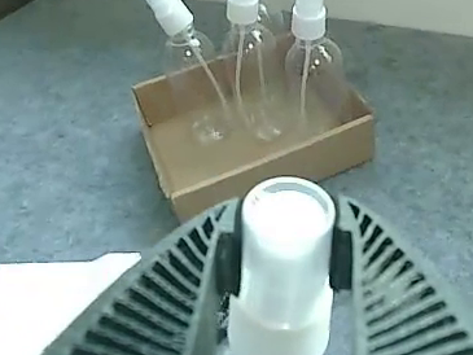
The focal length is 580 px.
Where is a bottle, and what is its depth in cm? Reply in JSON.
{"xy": [188, 51], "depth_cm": 43.3}
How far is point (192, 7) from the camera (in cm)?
66.4
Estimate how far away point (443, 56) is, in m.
0.519
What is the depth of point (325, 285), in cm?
12.5
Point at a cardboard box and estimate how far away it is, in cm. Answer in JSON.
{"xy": [327, 148], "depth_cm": 41.1}
